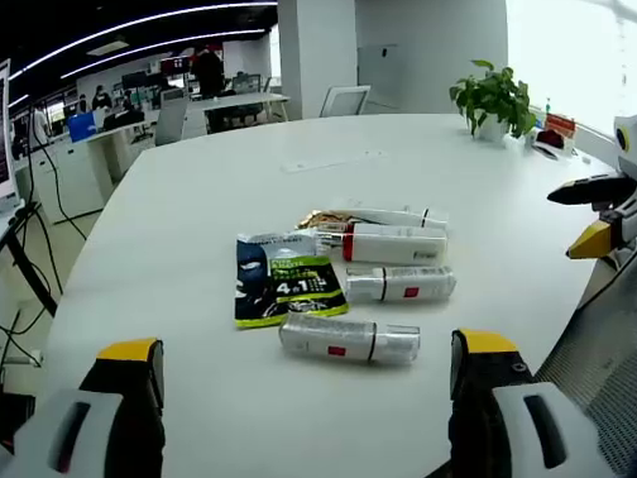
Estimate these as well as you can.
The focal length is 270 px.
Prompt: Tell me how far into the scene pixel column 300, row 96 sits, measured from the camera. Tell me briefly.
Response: Somewhere near 8.7 ft.

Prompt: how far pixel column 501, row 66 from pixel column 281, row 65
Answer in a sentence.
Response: I get 8.3 ft.

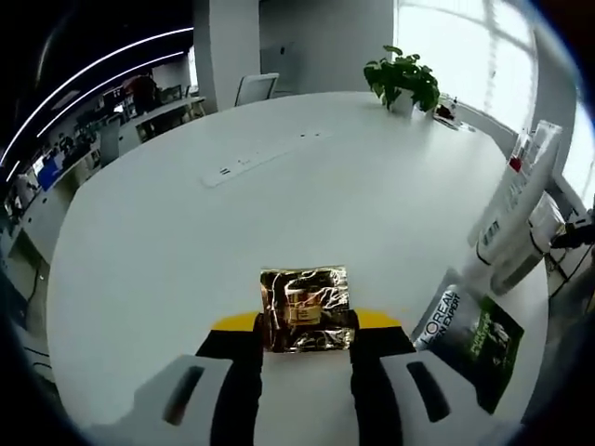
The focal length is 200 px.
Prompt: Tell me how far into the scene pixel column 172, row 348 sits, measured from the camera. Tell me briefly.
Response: Somewhere near 0.4 ft.

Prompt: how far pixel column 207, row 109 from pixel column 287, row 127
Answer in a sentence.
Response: I get 8.3 ft.

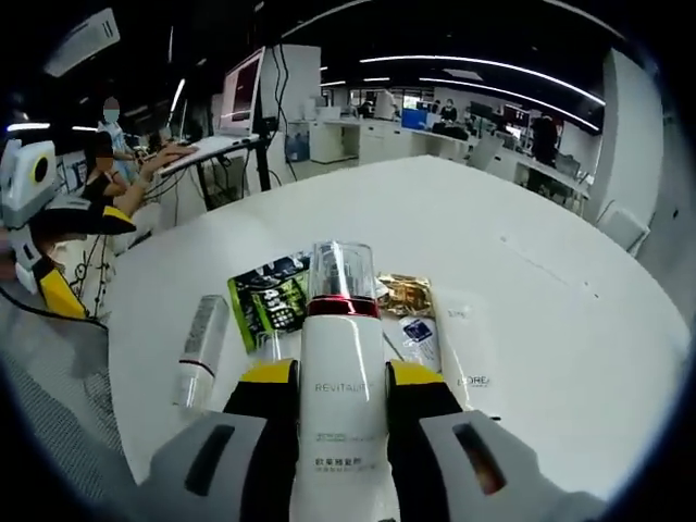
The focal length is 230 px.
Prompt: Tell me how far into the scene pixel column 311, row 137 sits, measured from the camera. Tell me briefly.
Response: Somewhere near 10.8 ft.

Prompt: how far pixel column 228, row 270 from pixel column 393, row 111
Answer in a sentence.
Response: I get 14.7 ft.

